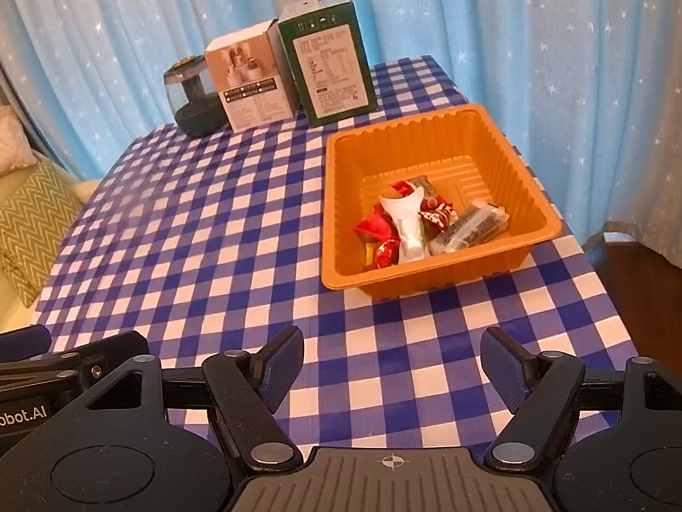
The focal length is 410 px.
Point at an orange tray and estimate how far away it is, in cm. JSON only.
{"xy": [455, 146], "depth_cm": 55.1}
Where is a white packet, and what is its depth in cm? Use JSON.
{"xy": [403, 211], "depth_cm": 44.1}
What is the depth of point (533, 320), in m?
0.354
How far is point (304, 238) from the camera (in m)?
0.499
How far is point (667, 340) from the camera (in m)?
1.048
